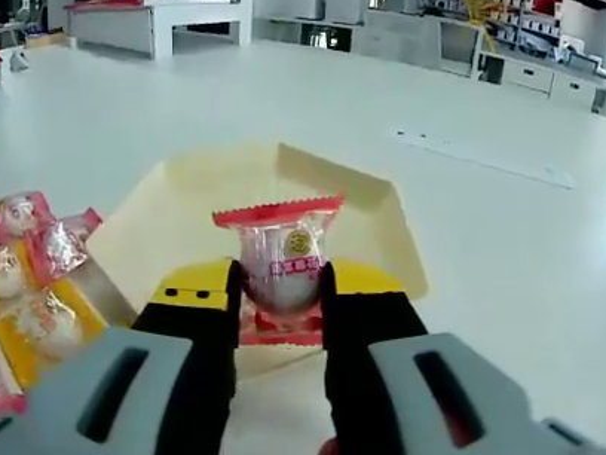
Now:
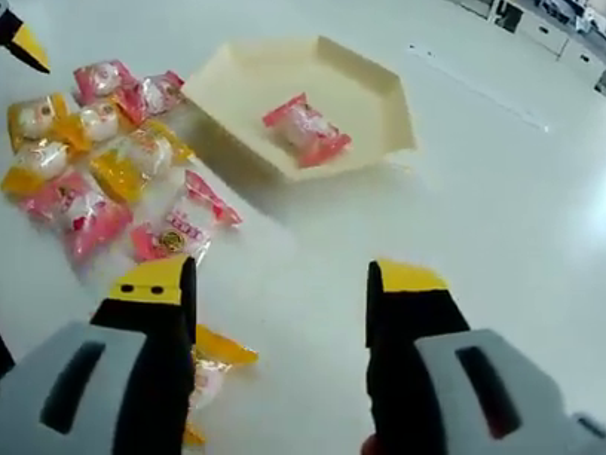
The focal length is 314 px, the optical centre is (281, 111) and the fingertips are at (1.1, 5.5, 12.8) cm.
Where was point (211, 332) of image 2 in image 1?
out of view
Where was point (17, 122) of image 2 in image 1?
out of view
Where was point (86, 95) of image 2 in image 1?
out of view
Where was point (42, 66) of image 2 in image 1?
out of view
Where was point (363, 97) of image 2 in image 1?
[345, 218]
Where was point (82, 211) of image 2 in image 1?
out of view
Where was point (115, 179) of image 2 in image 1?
[13, 356]
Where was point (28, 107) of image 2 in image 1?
out of view
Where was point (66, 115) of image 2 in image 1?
out of view
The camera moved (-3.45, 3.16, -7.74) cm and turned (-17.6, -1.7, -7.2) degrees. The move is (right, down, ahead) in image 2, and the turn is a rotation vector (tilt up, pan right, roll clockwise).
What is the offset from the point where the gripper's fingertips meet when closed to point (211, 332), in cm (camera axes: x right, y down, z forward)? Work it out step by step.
In image 1: out of view, so can't triangulate
Estimated depth ≈ 12.8 cm
Right of the camera ≈ -3.6 cm
Down from the camera ≈ 11.2 cm
Offset = (right, down, depth) − fingertips = (-3.6, 11.2, 12.8) − (1.1, 5.5, 12.8) = (-4.7, 5.7, 0.0) cm
Would the fingertips close on that exact spot? no
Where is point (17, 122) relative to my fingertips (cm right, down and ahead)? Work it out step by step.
In image 1: out of view, so can't triangulate
Estimated depth ≈ 19.6 cm
Right of the camera ≈ -22.4 cm
Down from the camera ≈ 0.9 cm
Offset = (right, down, depth) − fingertips = (-22.4, 0.9, 19.6) − (1.1, 5.5, 12.8) = (-23.5, -4.6, 6.8) cm
Would the fingertips close on that exact spot? no
